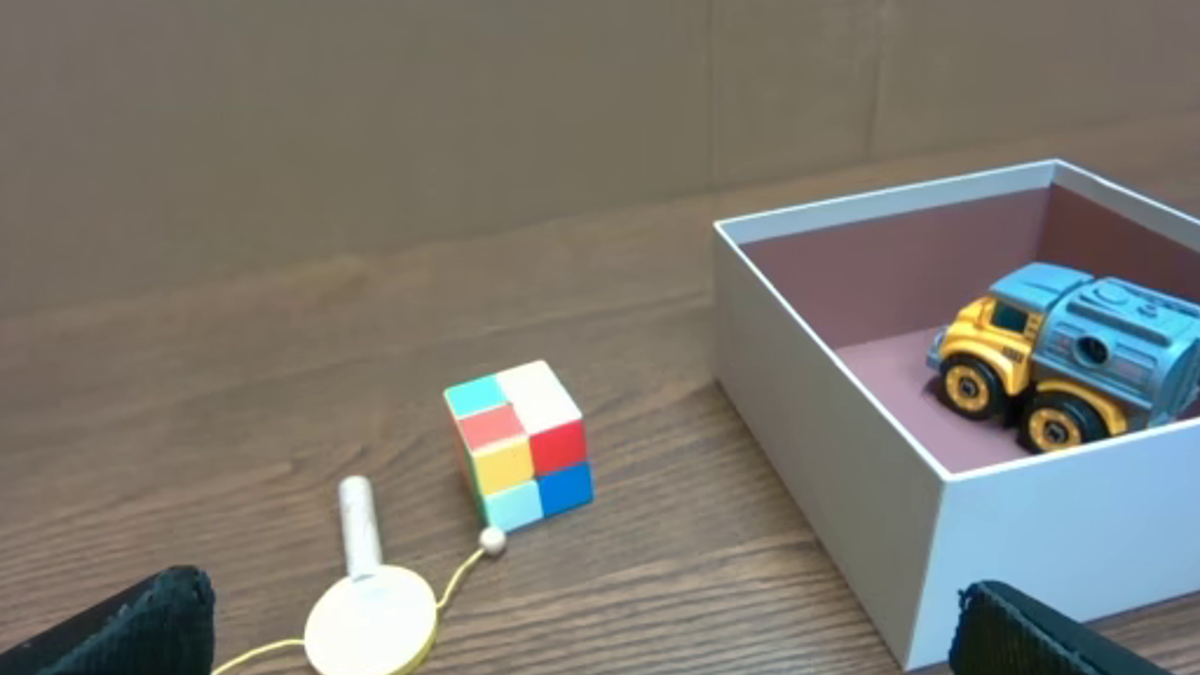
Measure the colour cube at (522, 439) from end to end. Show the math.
Physical size ≈ 6.8 cm
Edges: (502, 371), (545, 517)
Size in pixels = √((545 − 502)² + (517 − 371)²) = 152 px
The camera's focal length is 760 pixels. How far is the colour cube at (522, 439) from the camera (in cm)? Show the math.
Depth = focal length × physical size / size in pixels = 760 × 6.8 / 152 = 34.0 cm
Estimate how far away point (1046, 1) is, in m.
0.61
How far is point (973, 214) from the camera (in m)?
0.40
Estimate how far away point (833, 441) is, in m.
0.28
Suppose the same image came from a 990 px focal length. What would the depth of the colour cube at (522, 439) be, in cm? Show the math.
Depth = focal length × physical size / size in pixels = 990 × 6.8 / 152 = 44.3 cm
